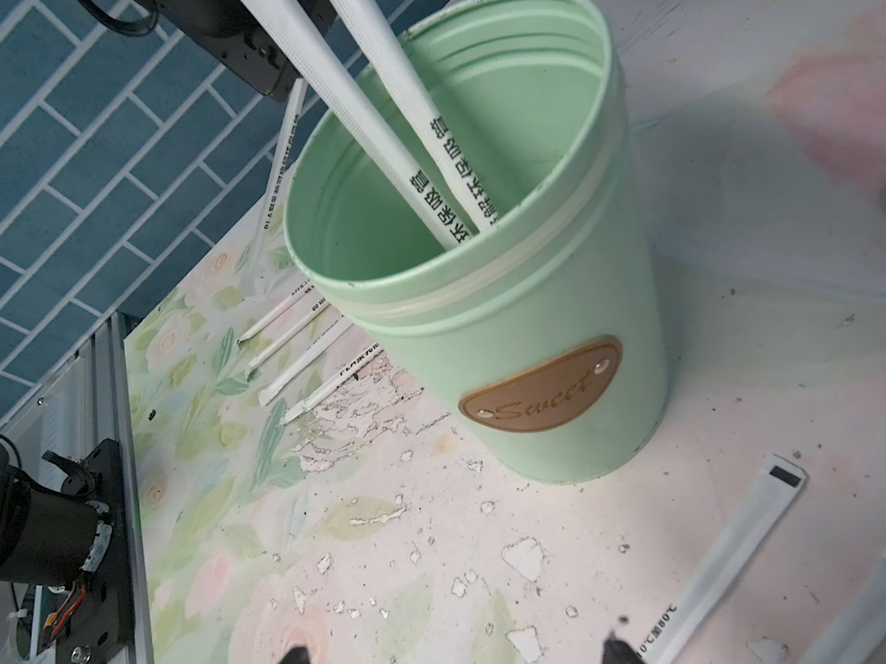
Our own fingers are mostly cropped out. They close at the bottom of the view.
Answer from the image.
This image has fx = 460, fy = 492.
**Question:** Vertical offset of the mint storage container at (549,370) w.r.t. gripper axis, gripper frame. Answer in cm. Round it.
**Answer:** Up 3 centimetres.

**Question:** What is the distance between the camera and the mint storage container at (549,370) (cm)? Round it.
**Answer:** Roughly 15 centimetres.

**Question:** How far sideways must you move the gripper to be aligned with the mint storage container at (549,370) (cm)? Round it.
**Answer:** Right 3 centimetres.

